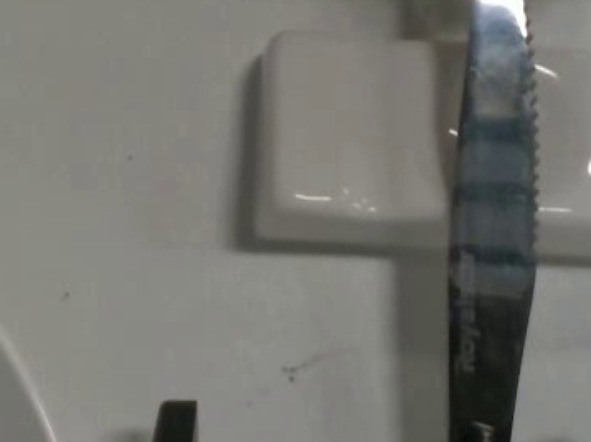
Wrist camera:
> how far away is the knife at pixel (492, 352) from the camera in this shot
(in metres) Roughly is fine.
Roughly 0.21 m
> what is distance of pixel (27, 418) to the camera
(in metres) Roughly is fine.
Roughly 0.18 m
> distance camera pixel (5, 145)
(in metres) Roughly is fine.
Roughly 0.21 m
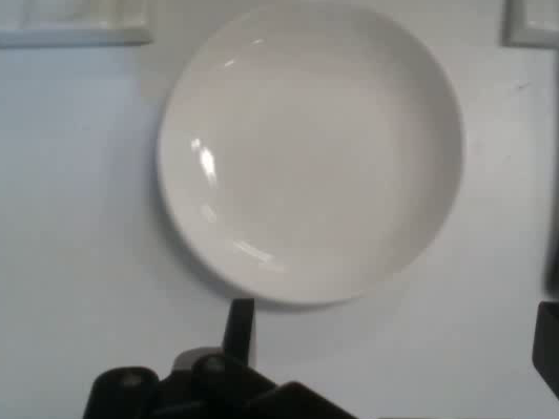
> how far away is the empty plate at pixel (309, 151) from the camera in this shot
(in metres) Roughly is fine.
Roughly 0.39 m
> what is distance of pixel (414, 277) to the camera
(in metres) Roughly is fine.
Roughly 0.38 m
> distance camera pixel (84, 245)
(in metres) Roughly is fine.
Roughly 0.39 m
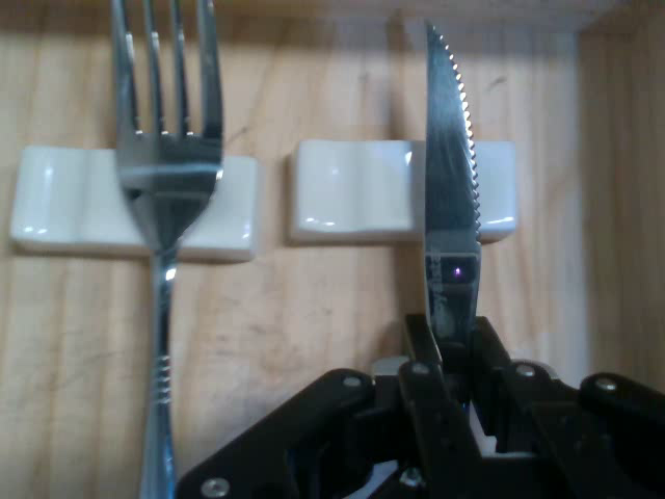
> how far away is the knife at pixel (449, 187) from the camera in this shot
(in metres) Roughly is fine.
Roughly 0.18 m
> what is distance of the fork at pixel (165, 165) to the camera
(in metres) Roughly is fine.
Roughly 0.19 m
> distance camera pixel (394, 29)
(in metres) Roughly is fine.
Roughly 0.23 m
